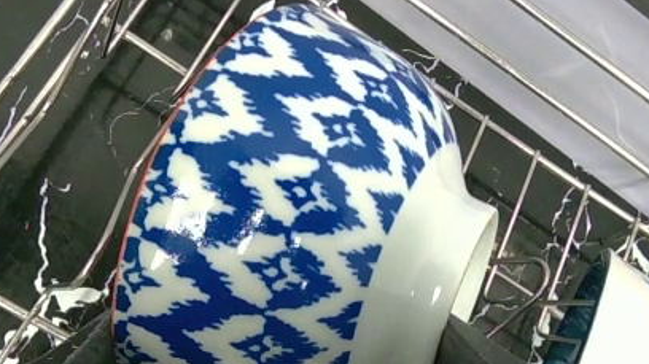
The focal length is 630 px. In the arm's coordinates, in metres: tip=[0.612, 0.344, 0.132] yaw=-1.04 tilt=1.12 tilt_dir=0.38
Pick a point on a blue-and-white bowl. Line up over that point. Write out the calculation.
Blue-and-white bowl: pixel (298, 221)
Spot straight below the gripper: (280, 324)
Offset right in the picture ≈ -0.009 m, ignoring height (the point only appears right of the landing spot because of the viewpoint)
Offset up in the picture ≈ 0.014 m
Picture right, in the arm's axes = (cos(yaw), sin(yaw)) = (cos(-1.04), sin(-1.04)) = (0.506, -0.862)
Picture up, in the arm's axes = (-sin(yaw), cos(yaw)) = (0.862, 0.506)
Move = offset right * picture right + offset up * picture up = -0.009 * (0.506, -0.862) + 0.014 * (0.862, 0.506) = (0.008, 0.015) m
New position = tip + move = (0.612, 0.344) + (0.008, 0.015) = (0.620, 0.359) m
Distance to move = sqrt(0.008^2 + 0.015^2) = 0.017 m
Lined up to begin with (within 0.02 m)? 0.017 < 0.02, so yes
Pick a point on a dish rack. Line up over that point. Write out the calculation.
Dish rack: pixel (48, 27)
Spot straight below the gripper: (280, 324)
Offset right in the picture ≈ -0.064 m
Offset up in the picture ≈ 0.105 m
Picture right, in the arm's axes = (cos(yaw), sin(yaw)) = (cos(-1.04), sin(-1.04)) = (0.506, -0.862)
Picture up, in the arm's axes = (-sin(yaw), cos(yaw)) = (0.862, 0.506)
Move = offset right * picture right + offset up * picture up = -0.064 * (0.506, -0.862) + 0.105 * (0.862, 0.506) = (0.058, 0.108) m
New position = tip + move = (0.612, 0.344) + (0.058, 0.108) = (0.670, 0.452) m
Distance to move = sqrt(0.058^2 + 0.108^2) = 0.123 m
Lined up to begin with (within 0.02 m)? 0.123 >= 0.02, so no
